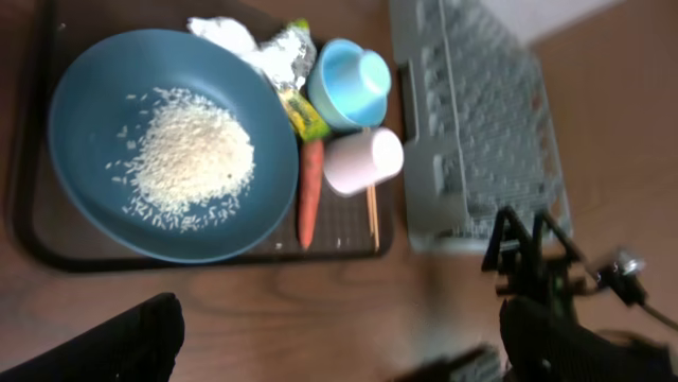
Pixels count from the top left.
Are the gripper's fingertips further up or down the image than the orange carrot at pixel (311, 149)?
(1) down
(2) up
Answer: (1) down
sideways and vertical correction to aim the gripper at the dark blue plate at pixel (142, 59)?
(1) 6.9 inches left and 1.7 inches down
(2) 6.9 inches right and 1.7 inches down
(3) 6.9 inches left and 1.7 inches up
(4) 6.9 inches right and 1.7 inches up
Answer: (3) 6.9 inches left and 1.7 inches up
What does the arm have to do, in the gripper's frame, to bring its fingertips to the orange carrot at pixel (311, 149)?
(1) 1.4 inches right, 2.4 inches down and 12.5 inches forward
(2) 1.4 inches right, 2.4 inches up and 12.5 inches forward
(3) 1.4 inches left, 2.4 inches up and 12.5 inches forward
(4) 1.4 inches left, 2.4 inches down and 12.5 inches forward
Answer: (4) 1.4 inches left, 2.4 inches down and 12.5 inches forward
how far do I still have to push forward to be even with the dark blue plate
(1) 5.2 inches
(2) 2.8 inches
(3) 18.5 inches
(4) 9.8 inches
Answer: (4) 9.8 inches
